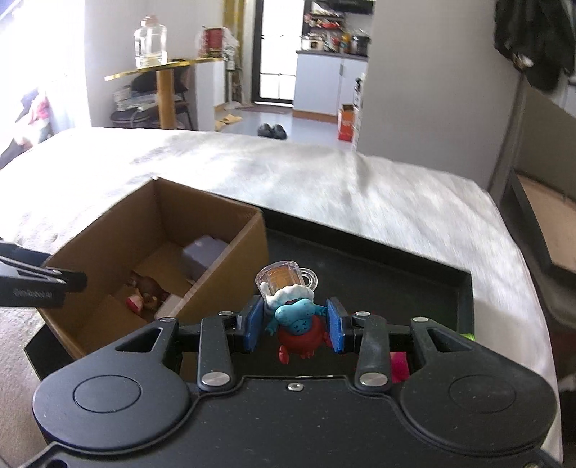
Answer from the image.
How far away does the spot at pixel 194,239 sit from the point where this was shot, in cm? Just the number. 29.4
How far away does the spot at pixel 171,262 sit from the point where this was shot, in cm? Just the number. 29.2
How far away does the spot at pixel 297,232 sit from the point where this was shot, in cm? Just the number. 35.0
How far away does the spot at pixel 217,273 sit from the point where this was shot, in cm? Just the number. 18.5
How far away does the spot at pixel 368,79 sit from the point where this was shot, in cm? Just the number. 124.2
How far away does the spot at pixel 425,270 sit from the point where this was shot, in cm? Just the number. 30.2
